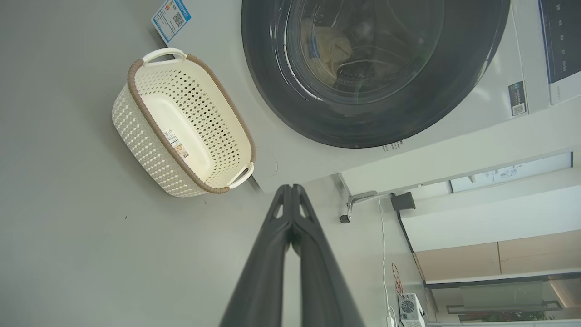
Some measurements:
(1) I'm checking: the spot at <420, 256> further than 700cm from the camera? Answer yes or no.
Solution: No
(2) Straight-line distance, the spot at <187, 132> to the spot at <521, 195>?
Solution: 392cm
(3) Does the spot at <359, 254> lie farther from the camera than the spot at <521, 195>? Answer yes or no.
Solution: No
